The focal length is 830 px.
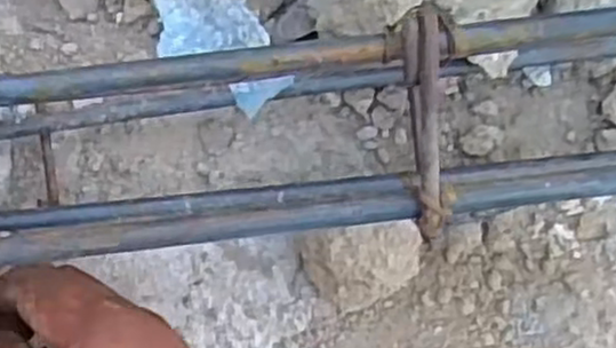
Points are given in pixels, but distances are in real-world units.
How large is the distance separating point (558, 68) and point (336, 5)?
0.137 metres

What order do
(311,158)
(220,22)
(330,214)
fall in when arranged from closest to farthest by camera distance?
(330,214), (220,22), (311,158)

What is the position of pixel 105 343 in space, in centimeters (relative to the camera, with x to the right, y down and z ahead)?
(-7.6, 6.4, 30.8)

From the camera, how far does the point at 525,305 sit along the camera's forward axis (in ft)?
1.415

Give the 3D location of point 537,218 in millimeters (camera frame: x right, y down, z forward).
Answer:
(111, 21, 430)

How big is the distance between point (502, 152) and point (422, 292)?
0.079 m

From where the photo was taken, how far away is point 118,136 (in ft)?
1.323

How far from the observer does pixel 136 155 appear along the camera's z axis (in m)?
0.404

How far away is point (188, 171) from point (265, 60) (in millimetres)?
157

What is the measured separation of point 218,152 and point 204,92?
0.041m

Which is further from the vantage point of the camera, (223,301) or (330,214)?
(223,301)

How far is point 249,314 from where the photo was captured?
0.414 meters

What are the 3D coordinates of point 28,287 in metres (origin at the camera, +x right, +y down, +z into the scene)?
(-0.112, 0.046, 0.325)

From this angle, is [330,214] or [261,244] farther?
[261,244]

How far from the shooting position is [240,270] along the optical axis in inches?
16.24

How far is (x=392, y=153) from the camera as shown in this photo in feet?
1.376

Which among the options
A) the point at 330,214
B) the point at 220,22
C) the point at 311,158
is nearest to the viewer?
the point at 330,214

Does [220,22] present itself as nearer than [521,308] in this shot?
Yes

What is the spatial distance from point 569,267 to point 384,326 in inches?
3.72

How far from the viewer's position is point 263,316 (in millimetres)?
415

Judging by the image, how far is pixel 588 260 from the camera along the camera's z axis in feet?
1.419

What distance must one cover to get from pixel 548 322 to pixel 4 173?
0.276m

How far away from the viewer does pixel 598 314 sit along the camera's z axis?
17.21 inches
